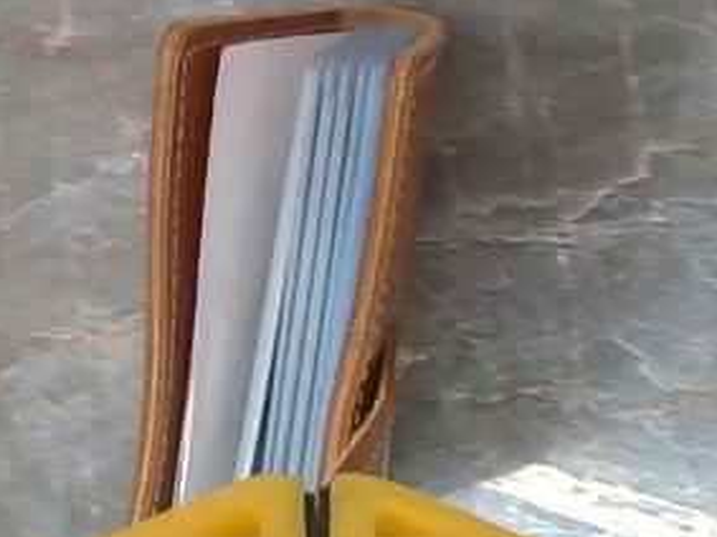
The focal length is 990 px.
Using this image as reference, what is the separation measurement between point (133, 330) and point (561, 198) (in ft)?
0.372

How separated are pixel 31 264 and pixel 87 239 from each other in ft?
0.075

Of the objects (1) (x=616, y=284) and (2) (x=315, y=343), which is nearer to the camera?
(2) (x=315, y=343)

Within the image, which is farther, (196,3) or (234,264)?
(196,3)

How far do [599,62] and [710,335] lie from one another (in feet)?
0.163

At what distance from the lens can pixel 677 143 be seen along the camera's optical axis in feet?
0.544

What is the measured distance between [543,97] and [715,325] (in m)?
0.048

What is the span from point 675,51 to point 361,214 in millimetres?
76

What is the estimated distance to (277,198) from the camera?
11.8 centimetres

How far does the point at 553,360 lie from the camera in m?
0.186

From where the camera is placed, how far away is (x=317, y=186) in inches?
4.55

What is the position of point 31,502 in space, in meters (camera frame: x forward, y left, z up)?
(0.274, 0.089, -0.063)

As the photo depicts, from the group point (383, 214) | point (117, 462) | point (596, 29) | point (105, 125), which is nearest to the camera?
point (383, 214)

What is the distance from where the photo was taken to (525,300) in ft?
0.610

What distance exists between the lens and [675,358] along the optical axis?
174 mm

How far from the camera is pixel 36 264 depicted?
254mm

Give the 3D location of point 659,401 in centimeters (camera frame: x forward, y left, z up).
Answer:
(17.7, -5.2, -2.3)

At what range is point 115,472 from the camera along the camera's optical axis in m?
0.254

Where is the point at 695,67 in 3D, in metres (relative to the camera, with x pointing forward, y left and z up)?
(0.161, -0.055, 0.033)

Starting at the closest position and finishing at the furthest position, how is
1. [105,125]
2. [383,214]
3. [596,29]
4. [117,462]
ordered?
[383,214] → [596,29] → [105,125] → [117,462]

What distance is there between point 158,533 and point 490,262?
0.117 meters

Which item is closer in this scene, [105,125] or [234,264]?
[234,264]

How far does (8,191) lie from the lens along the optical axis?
0.833ft
